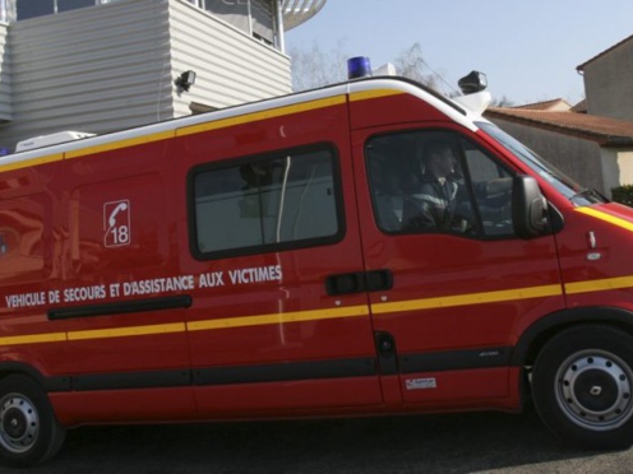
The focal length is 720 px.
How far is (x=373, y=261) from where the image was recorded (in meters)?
4.65

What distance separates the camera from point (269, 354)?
493cm

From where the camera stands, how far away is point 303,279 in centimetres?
481

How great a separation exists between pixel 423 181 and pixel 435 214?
9.4 inches

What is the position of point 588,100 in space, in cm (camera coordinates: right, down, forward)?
(1377, -693, 3609)

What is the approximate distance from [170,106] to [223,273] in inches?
257

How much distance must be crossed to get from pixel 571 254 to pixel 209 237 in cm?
243

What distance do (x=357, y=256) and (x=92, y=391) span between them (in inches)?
94.6

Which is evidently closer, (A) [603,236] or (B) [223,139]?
(A) [603,236]

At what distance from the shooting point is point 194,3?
12720mm

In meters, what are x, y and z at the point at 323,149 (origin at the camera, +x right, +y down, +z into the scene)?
(0.05, -0.59, 4.83)

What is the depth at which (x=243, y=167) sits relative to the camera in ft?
16.6

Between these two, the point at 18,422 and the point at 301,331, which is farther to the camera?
the point at 18,422

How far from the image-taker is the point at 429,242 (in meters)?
4.56

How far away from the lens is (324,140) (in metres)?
4.82

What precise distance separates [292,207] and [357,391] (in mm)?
1307

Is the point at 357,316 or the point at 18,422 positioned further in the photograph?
the point at 18,422

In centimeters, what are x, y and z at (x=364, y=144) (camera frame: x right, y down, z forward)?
(32, -61, 475)

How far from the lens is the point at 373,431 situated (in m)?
5.60

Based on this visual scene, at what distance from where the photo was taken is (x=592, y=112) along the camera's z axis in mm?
35837

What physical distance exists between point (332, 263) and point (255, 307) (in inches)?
25.2
